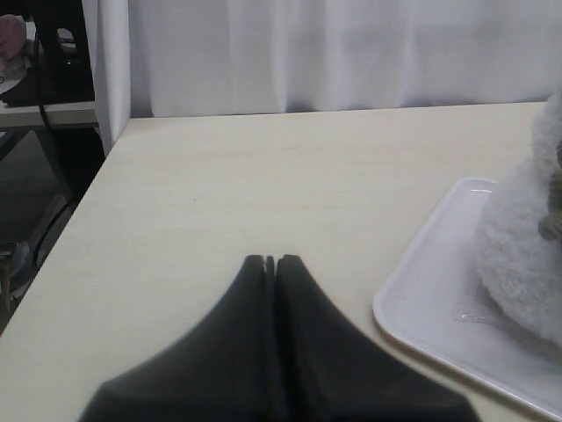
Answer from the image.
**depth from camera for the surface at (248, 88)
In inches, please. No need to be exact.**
26 inches

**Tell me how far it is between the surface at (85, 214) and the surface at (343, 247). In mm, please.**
284 millimeters

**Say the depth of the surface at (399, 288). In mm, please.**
358 millimeters

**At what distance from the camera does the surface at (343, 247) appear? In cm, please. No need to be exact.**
41 centimeters

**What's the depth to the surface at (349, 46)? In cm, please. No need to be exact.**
63 centimeters

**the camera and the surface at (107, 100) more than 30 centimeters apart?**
yes

